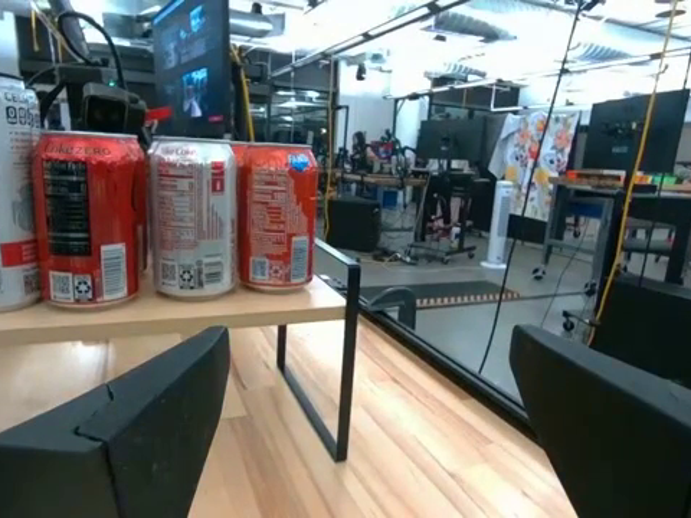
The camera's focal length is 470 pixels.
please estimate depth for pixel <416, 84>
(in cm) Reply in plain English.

Measured from the camera, pixel <416, 84> is 520.5 centimetres away.

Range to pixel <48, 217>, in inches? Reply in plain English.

The camera is separated from pixel <48, 217> by 11.9 inches.

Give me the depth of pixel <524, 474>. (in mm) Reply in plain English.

Pixel <524, 474> has a depth from the camera of 411 millimetres.

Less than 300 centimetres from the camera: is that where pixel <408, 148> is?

Nope

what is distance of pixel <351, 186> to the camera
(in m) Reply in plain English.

The camera is separated from pixel <351, 186> by 5.465 metres.

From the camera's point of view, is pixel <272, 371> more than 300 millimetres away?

Yep

